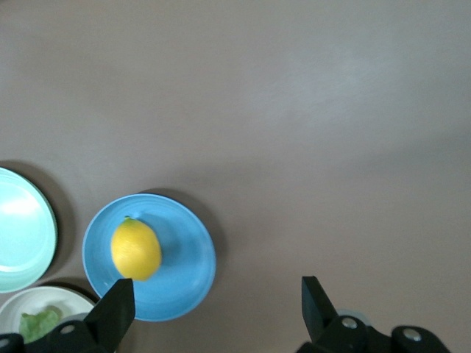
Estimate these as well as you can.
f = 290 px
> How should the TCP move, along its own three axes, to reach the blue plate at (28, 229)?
Left 29.6 cm, down 4.6 cm, forward 25.2 cm
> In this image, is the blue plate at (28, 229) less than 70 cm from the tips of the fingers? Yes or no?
Yes
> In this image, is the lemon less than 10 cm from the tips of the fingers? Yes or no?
No
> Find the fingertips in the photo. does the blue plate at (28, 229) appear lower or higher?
Higher
